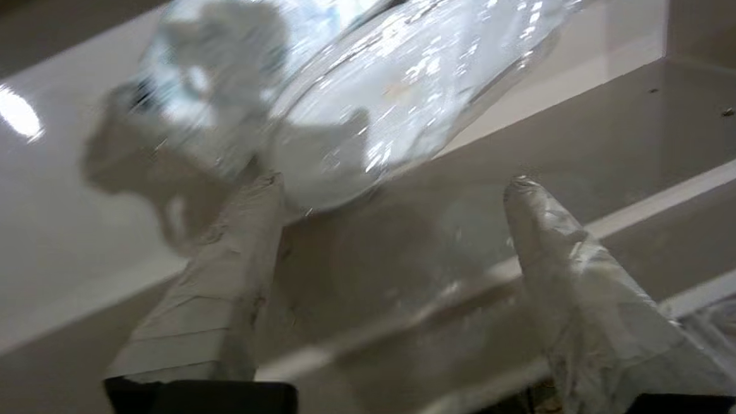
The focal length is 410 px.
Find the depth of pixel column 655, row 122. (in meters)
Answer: 0.293 meters
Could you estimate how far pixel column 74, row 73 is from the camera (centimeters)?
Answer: 26.4 centimeters
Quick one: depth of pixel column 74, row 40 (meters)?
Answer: 0.256 meters
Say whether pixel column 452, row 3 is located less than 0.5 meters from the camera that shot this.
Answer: yes
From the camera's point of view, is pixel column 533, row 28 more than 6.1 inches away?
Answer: yes
